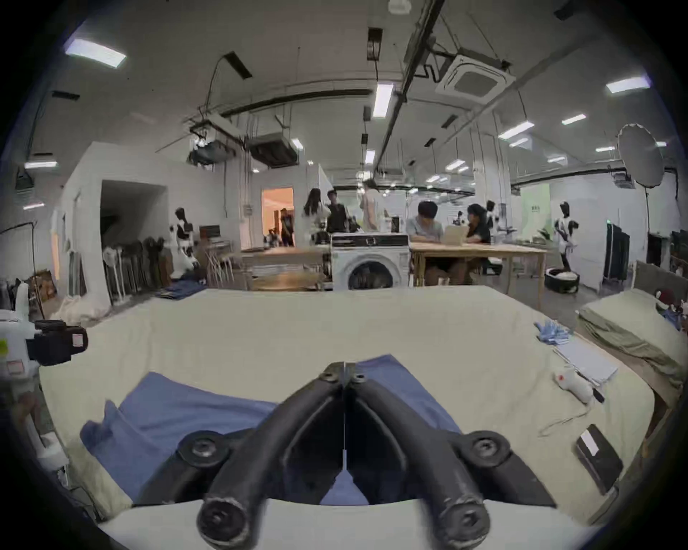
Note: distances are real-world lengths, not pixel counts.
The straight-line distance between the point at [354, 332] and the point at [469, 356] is 337mm.
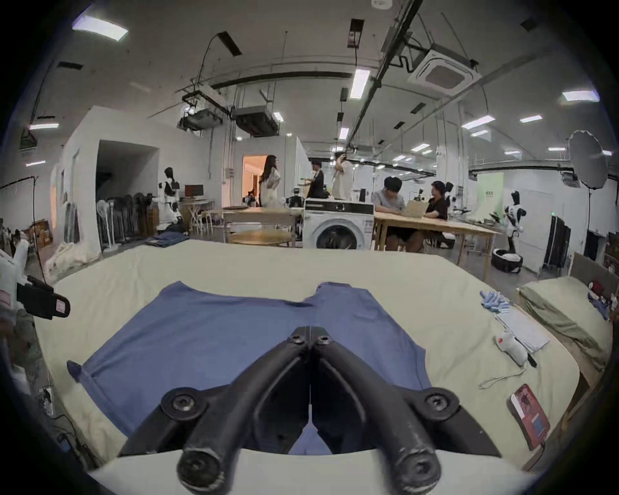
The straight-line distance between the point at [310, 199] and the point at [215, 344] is 1314mm.
